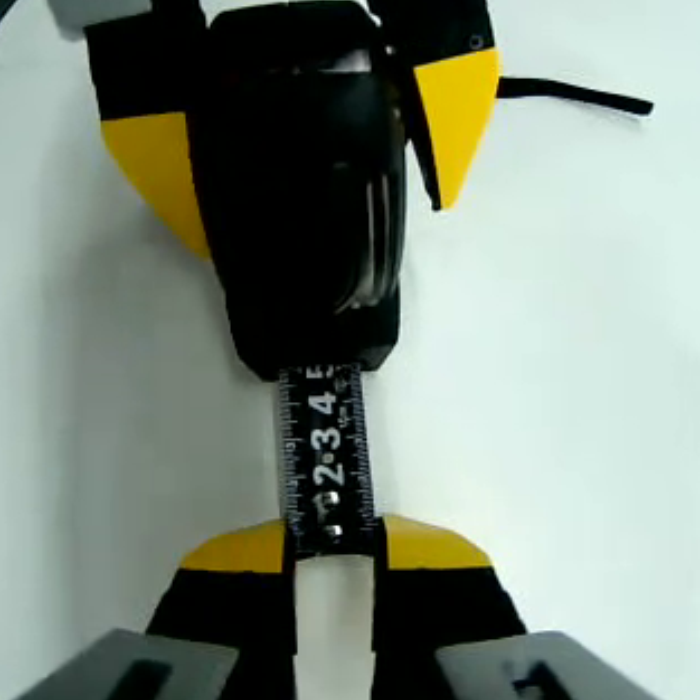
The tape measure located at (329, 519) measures 0.02 meters across.
